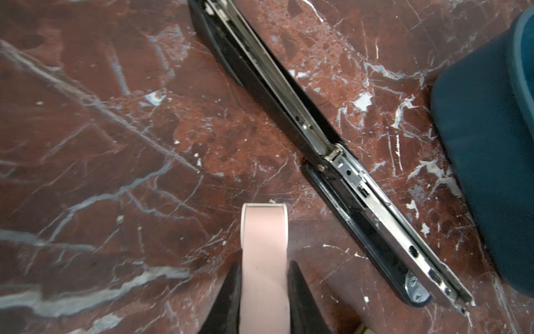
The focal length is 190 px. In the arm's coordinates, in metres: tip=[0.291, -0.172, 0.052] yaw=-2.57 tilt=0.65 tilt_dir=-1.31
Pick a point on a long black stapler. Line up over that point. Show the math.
Long black stapler: pixel (421, 279)
Spot straight below the gripper: (264, 274)
Gap right in the image ≈ 0.120 m
Gap up in the image ≈ -0.019 m
Image right, in the arm's axes = (cos(yaw), sin(yaw)) = (cos(-2.57), sin(-2.57)) = (-0.841, -0.541)
Image up, in the arm's axes = (-sin(yaw), cos(yaw)) = (0.541, -0.841)
Move = gap right × image right + gap up × image up = 0.120 × (-0.841, -0.541) + (-0.019) × (0.541, -0.841) = (-0.111, -0.049) m
Goal = tip + move = (0.291, -0.172) + (-0.111, -0.049) = (0.180, -0.221) m
Distance to move = √((-0.111)² + (-0.049)²) = 0.121 m
Lined up to begin with (within 0.02 m)? 0.121 ≥ 0.02, so no
